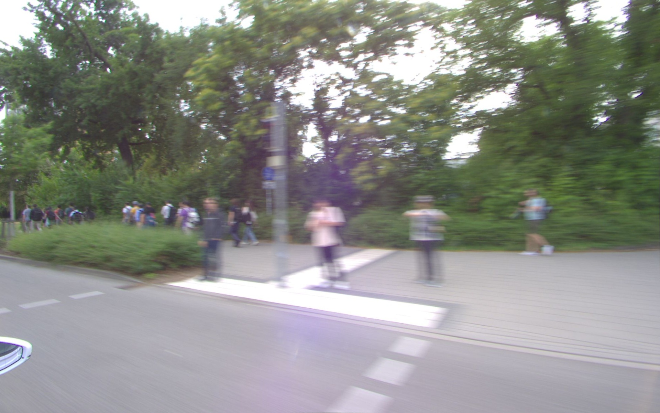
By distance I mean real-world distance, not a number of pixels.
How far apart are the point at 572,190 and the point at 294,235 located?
1120 cm

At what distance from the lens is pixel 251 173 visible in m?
17.2

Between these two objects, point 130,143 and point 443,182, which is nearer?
point 443,182

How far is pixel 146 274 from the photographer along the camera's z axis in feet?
24.8

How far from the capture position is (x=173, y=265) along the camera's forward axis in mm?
8187

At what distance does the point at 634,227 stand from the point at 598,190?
1.58 metres

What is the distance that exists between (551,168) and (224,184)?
15.4 metres

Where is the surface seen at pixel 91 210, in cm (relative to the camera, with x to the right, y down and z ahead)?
(-1388, -14, 1960)

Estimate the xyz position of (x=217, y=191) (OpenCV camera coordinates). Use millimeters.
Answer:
(-5577, -1026, 16624)

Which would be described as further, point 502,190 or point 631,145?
point 631,145

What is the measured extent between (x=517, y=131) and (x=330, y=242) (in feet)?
42.2

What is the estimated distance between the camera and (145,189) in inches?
777

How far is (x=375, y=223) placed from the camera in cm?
1168

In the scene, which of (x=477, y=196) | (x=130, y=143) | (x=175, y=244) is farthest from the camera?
(x=130, y=143)

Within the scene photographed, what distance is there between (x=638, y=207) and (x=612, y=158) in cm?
236

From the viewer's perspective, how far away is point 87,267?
8.60 m

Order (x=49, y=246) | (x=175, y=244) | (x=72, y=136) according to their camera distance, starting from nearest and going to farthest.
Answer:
(x=175, y=244) → (x=49, y=246) → (x=72, y=136)

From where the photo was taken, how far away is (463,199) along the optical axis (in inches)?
502

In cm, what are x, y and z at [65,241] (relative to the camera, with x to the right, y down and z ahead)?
(-763, 79, 971)

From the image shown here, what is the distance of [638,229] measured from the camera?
11.3 metres

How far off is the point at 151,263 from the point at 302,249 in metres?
4.92

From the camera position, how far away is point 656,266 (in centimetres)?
827

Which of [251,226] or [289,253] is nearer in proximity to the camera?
[289,253]
